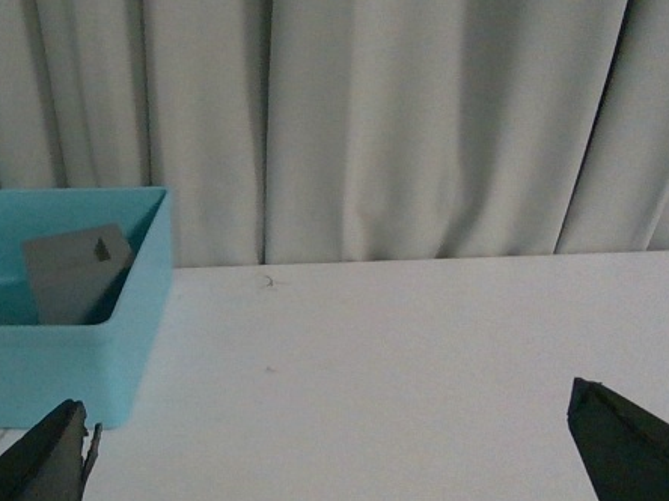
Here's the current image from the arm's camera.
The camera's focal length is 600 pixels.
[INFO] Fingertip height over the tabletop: 26.7 centimetres
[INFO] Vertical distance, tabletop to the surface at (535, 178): 9.8 centimetres
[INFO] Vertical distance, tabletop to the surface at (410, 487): 0.0 centimetres
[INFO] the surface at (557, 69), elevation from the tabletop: 20.9 centimetres
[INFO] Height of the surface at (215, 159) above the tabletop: 12.4 centimetres
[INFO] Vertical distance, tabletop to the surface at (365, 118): 16.5 centimetres
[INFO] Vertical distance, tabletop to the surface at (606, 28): 24.5 centimetres
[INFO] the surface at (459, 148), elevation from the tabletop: 12.7 centimetres
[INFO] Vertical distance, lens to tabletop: 33.8 centimetres
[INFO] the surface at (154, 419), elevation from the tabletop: 0.0 centimetres
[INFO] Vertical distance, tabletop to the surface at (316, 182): 10.1 centimetres
